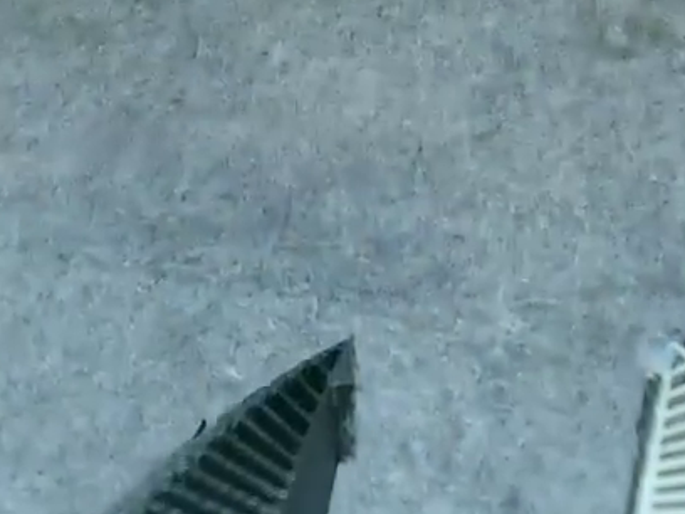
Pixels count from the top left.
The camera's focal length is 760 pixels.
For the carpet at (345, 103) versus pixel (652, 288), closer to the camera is pixel (652, 288).
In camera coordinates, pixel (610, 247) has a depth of two hundred eighteen millimetres.
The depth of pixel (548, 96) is two hundred thirty-four millimetres.
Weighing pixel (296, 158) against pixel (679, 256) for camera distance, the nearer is pixel (679, 256).
